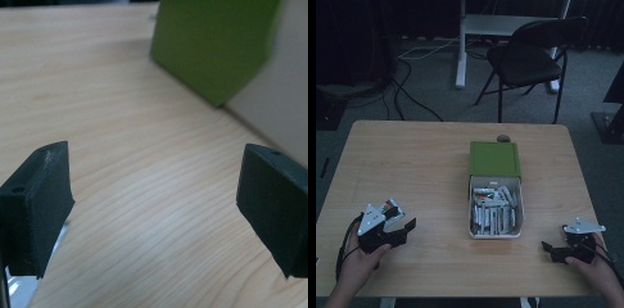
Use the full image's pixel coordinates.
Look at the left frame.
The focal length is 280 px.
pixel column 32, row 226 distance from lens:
67mm.
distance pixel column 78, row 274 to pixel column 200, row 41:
230mm.
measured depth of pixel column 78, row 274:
138mm.
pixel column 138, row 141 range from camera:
223mm.
